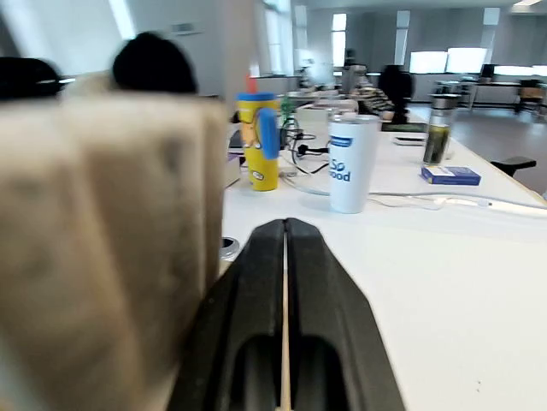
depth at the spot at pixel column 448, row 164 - 73 cm
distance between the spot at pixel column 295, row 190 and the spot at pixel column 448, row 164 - 46 cm
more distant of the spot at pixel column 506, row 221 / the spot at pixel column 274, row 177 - The spot at pixel column 274, row 177
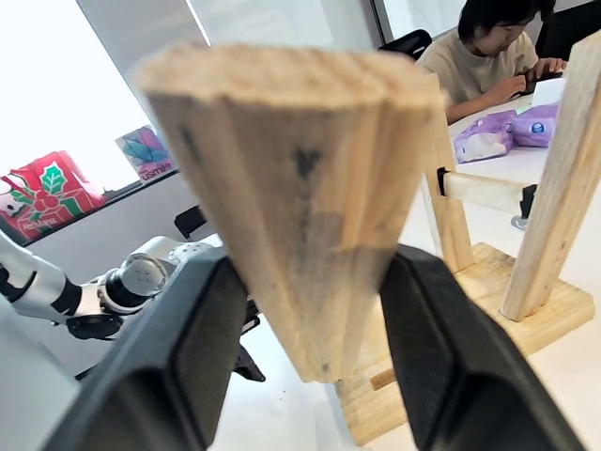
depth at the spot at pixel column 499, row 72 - 100 cm
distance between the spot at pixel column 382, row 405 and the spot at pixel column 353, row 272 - 22 cm
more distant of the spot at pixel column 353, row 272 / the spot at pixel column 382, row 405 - The spot at pixel column 382, row 405
